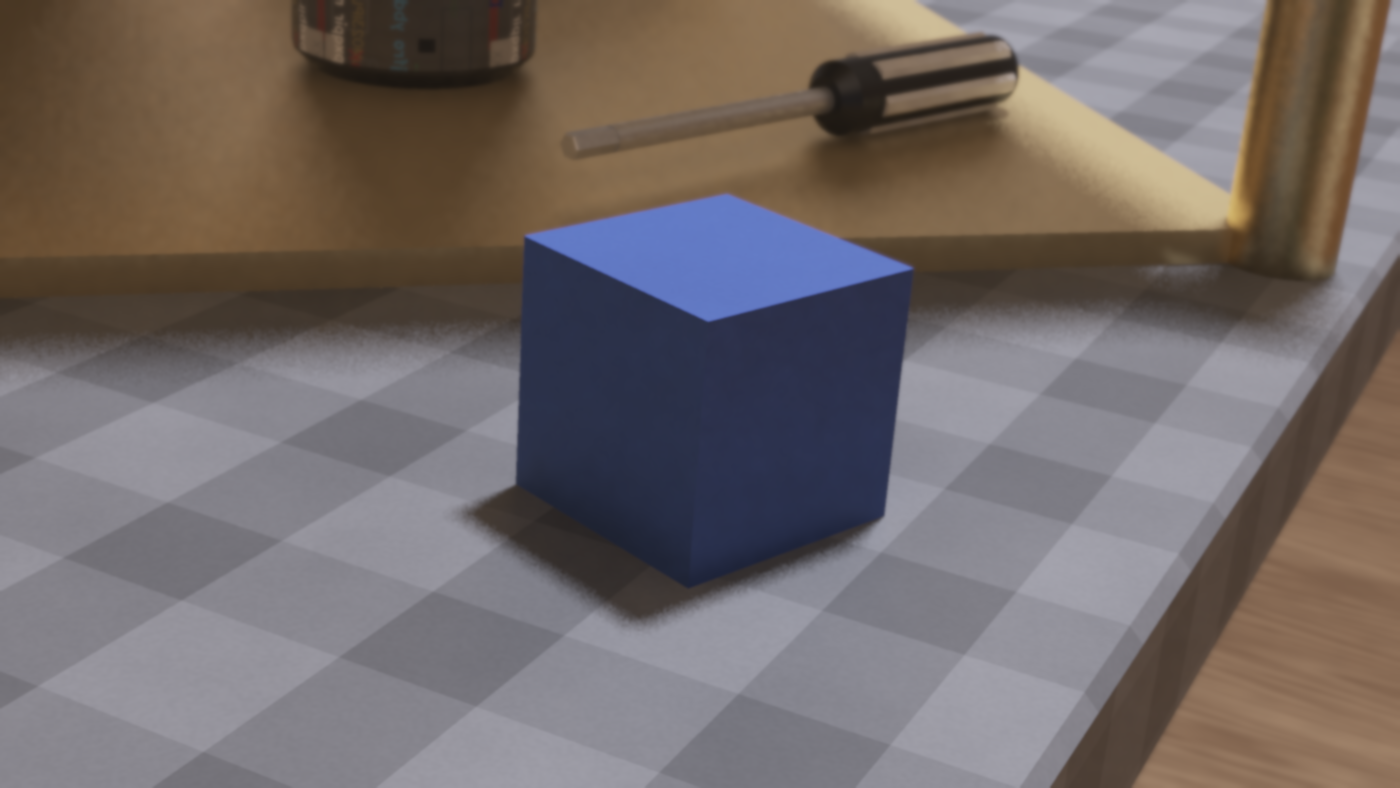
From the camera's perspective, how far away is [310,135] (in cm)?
38.1

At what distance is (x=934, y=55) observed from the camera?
16.21 inches

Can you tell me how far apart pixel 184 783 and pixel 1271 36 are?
241 mm

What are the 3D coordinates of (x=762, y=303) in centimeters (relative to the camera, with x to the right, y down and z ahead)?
(0.7, -1.1, 23.2)

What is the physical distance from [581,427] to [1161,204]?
170mm

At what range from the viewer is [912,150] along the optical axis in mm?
400

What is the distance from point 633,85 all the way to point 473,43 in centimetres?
3.8

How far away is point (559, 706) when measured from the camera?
0.213 metres

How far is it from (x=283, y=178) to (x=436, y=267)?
45 mm

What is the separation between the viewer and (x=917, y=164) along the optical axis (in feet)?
1.284

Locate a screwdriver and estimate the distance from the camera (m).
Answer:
[843,96], 0.396 m

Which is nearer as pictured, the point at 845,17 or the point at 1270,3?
the point at 1270,3

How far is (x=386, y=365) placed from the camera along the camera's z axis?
296 mm

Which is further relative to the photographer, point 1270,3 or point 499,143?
point 499,143

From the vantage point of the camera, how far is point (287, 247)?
32.1cm

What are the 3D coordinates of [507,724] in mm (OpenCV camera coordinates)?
(-20, 35, 209)

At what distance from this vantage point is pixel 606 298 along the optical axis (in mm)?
239

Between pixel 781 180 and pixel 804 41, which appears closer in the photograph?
pixel 781 180
